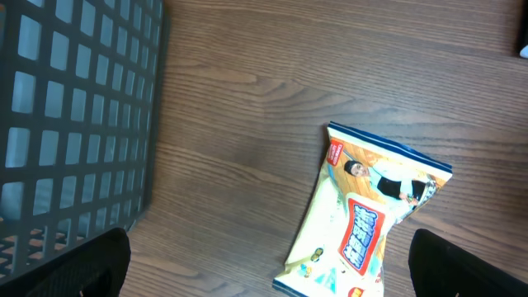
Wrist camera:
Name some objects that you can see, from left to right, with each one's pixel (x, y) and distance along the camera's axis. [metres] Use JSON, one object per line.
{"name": "gray plastic basket", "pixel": [80, 80], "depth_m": 0.220}
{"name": "snack bag", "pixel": [368, 184], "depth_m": 0.291}

